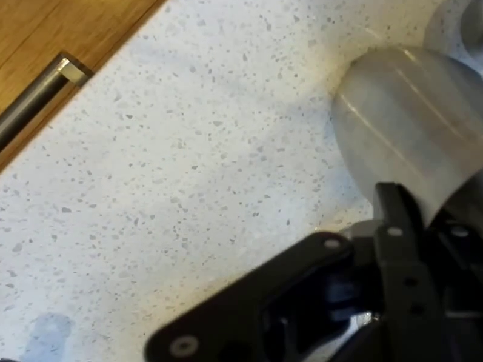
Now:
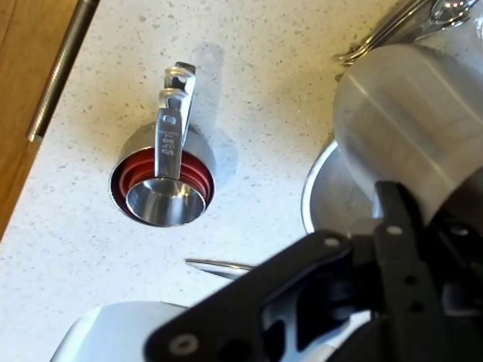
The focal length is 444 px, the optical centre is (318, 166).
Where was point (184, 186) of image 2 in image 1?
out of view
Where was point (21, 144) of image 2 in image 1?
out of view
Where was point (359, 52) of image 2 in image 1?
hidden
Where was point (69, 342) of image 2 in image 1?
out of view
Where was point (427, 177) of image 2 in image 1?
moved
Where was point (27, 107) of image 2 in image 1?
out of view
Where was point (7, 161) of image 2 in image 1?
out of view
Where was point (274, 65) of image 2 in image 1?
[134, 338]
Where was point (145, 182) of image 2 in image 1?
out of view
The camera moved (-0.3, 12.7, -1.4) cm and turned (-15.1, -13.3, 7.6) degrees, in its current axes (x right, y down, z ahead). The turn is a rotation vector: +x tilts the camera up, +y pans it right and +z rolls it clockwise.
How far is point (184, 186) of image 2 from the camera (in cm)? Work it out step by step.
Match in image 1: out of view, so can't triangulate
Estimated depth: about 36.7 cm
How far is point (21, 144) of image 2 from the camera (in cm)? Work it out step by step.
Match in image 1: out of view, so can't triangulate
Estimated depth: about 142.2 cm
